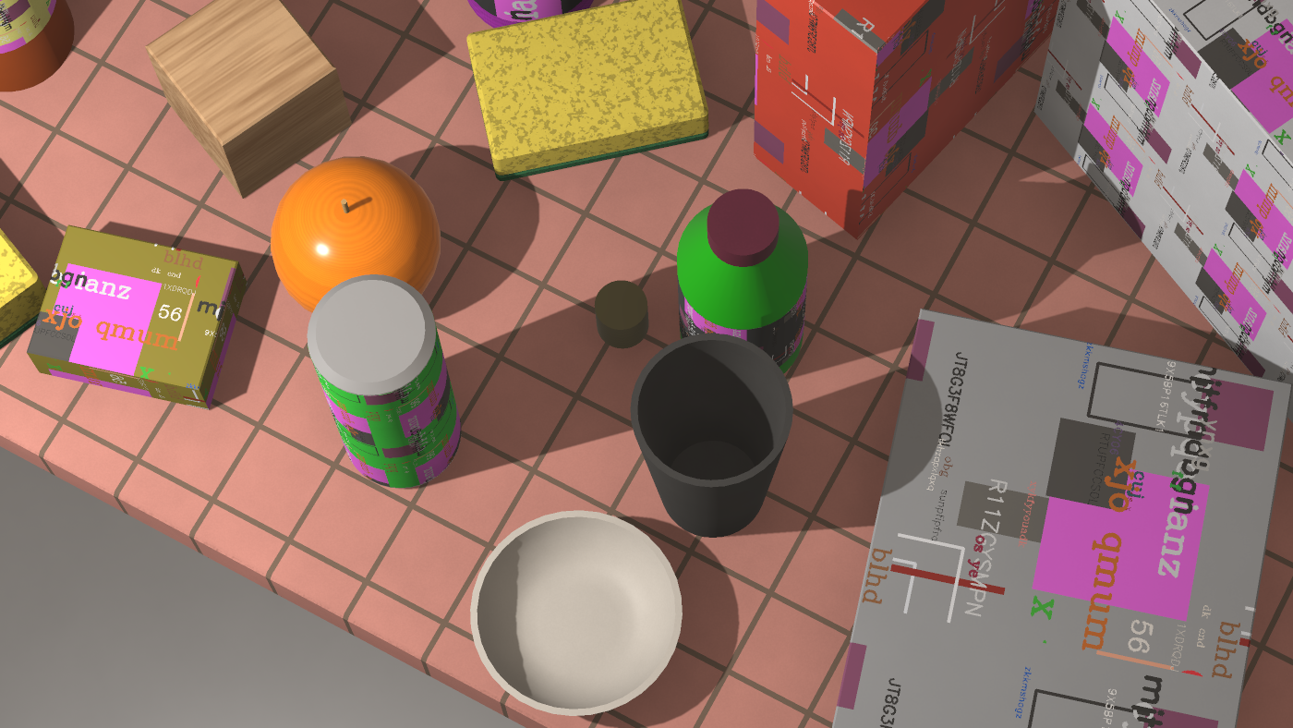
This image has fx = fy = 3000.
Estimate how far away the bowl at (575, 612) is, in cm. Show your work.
Real span ~ 9.1 cm
Opposite edges: (483, 566), (669, 659)
Apparent span = sqrt((669 - 483)**2 + (659 - 566)**2) = 208 px
Distance from the camera = focal length * real span / apparent span = 3000 * 9.1 / 208 = 131.2 cm
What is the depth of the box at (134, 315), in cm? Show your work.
Real span ~ 8.5 cm
Opposite edges: (45, 296), (230, 337)
Apparent span = sqrt((230 - 45)**2 + (337 - 296)**2) = 189 px
Distance from the camera = focal length * real span / apparent span = 3000 * 8.5 / 189 = 134.9 cm
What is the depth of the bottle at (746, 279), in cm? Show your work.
Real span ~ 5.5 cm
Opposite edges: (677, 275), (806, 284)
Apparent span = sqrt((806 - 677)**2 + (284 - 275)**2) = 129 px
Distance from the camera = focal length * real span / apparent span = 3000 * 5.5 / 129 = 127.9 cm
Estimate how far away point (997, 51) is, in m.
1.352
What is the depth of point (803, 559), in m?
1.330
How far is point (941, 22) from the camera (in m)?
1.242
